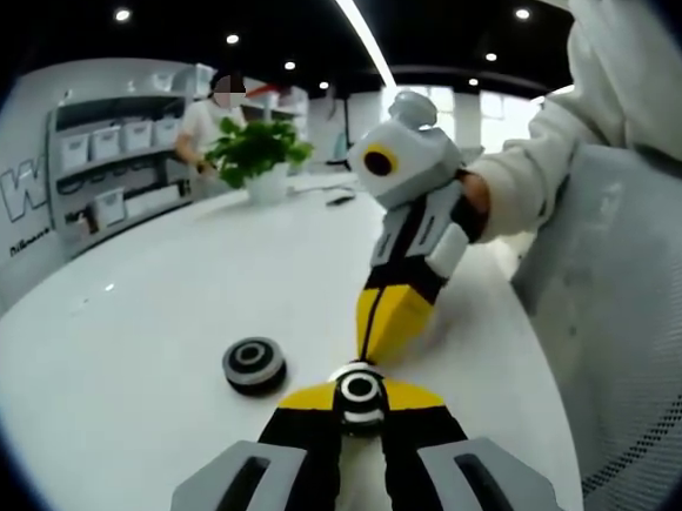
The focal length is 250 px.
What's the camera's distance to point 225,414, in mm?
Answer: It's 119 mm away.
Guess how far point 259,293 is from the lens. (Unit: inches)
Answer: 10.1 in, roughly.
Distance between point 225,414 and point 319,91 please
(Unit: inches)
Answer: 231.0 in
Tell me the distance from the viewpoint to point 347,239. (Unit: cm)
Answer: Around 39.6 cm.
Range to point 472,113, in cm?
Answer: The depth is 412.6 cm.
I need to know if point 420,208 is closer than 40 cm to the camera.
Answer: Yes
